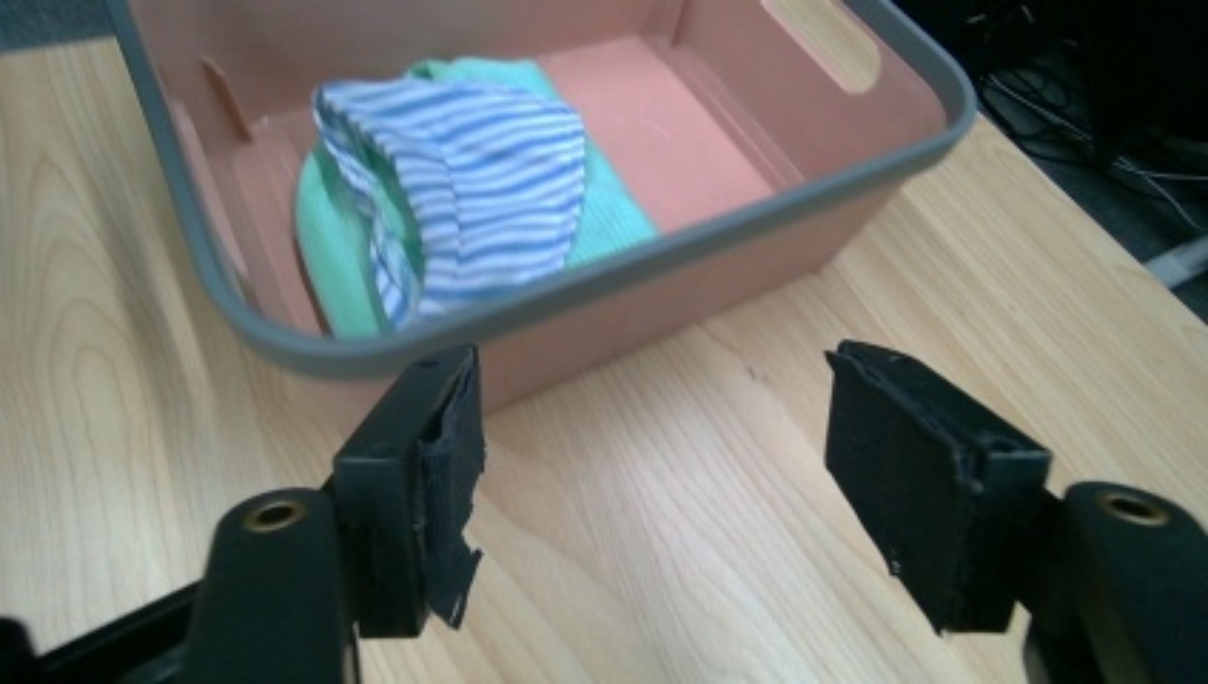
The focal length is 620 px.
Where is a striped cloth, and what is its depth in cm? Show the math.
Position in the image: (480, 141)
Endpoints: (357, 208), (584, 130)
Span in the image = sqrt((584 - 357)^2 + (208 - 130)^2) = 240 px
Actual span ≈ 10.0 cm
Distance = focal length * actual span / span in the image = 620 * 10.0 / 240 = 25.8 cm
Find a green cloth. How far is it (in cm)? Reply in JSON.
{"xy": [613, 220], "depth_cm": 25.3}
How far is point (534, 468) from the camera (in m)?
0.228
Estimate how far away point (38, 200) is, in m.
0.250
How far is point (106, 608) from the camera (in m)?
0.187
